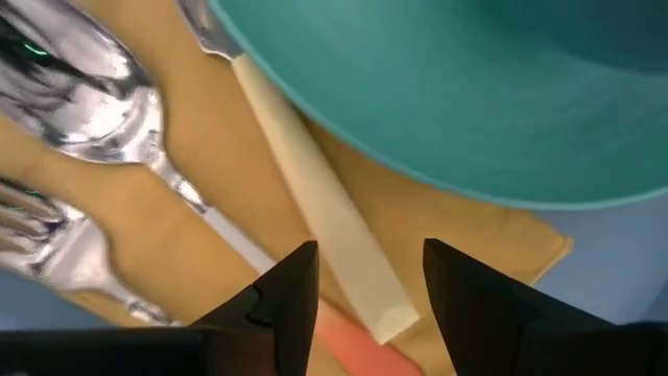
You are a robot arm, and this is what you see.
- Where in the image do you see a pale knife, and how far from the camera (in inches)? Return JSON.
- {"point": [314, 210], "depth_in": 4}
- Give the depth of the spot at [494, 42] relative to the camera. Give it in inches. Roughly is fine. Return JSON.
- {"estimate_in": 5}
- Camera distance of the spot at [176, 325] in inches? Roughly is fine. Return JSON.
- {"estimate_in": 4}
